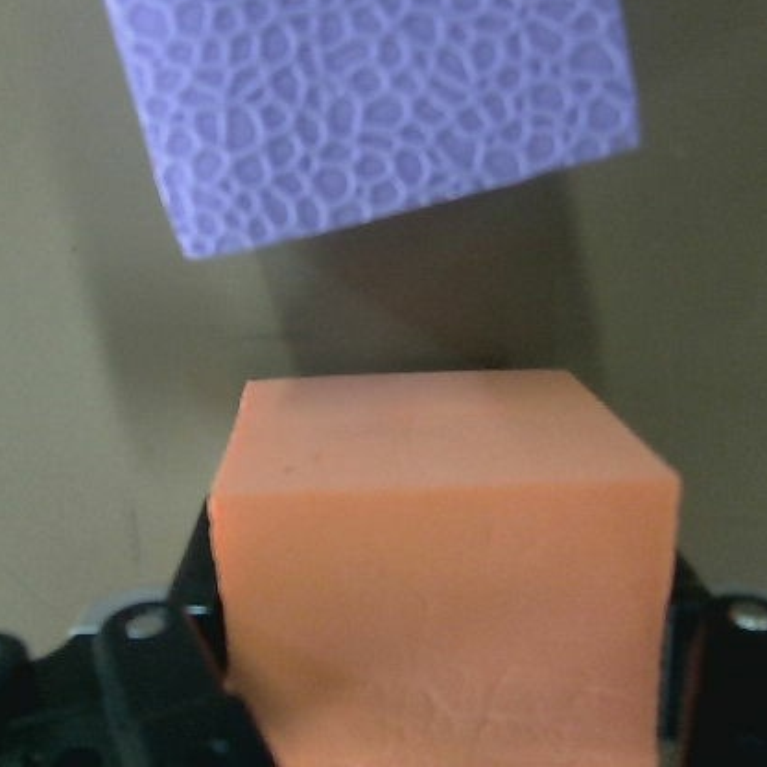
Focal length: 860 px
The orange block located at <445, 544> within 0.03 m of the fingers' ends?
=> no
